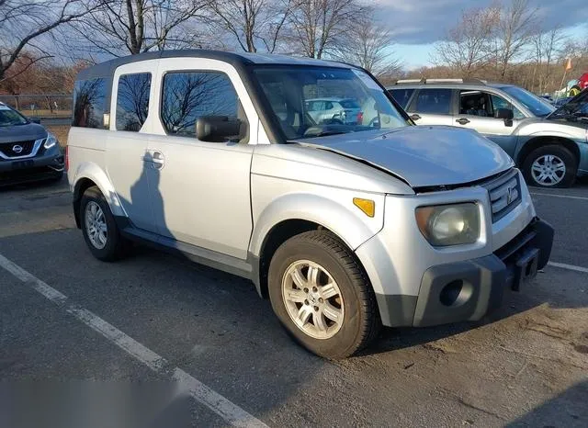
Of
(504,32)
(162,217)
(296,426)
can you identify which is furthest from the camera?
(504,32)

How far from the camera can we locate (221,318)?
3.86 metres

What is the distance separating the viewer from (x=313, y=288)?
124 inches

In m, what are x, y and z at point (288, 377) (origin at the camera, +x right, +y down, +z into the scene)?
(-0.04, 0.99, 3.03)

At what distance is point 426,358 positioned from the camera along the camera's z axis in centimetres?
321

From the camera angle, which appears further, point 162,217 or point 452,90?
point 452,90

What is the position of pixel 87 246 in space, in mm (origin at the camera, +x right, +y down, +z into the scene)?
(-2286, 361, 5562)

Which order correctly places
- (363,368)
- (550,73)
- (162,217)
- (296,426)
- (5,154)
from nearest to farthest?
(296,426), (363,368), (162,217), (5,154), (550,73)

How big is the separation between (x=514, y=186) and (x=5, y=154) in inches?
344

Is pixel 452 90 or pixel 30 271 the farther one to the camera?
pixel 452 90

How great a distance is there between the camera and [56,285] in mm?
4602

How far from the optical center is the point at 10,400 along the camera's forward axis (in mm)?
2857

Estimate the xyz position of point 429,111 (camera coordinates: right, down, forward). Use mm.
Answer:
(2592, -1959, 9602)

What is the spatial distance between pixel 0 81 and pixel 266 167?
1834 cm

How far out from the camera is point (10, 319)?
3.91 metres

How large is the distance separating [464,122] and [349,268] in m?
7.14

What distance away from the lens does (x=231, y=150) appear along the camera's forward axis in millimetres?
3549

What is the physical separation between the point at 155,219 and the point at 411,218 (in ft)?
8.01

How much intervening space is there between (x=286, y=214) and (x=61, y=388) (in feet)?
5.54

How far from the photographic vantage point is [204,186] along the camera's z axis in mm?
3742

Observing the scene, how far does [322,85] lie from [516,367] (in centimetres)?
244

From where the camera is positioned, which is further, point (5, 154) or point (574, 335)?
point (5, 154)

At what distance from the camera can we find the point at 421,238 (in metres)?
2.73
